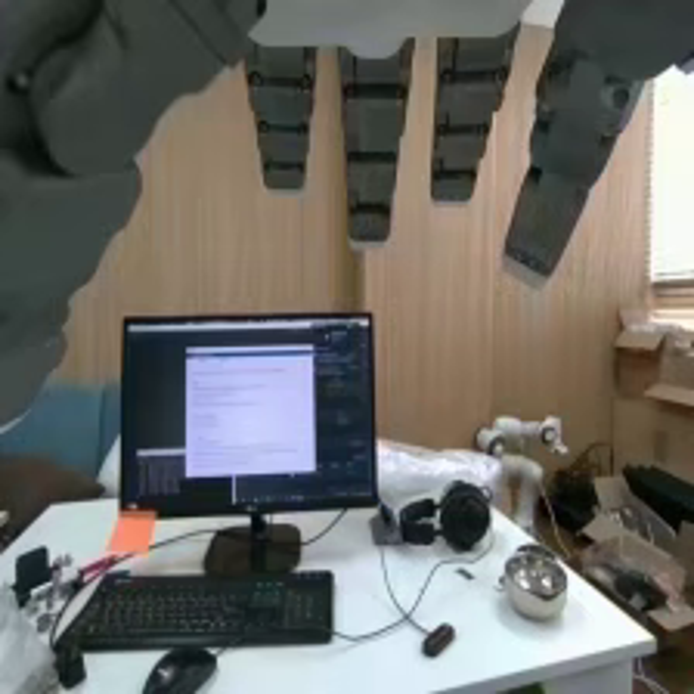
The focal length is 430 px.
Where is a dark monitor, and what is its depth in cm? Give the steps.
Position in the image: (255, 416)
Endpoints: (122, 424), (373, 424)
Size in the image = 373 - 122 = 251 px
Physical size ~ 53.6 cm
Distance from the camera = focal length * physical size / size in the image = 430 * 53.6 / 251 = 91.8 cm
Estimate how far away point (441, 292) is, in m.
2.721
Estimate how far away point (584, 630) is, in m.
0.728
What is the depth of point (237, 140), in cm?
257.5
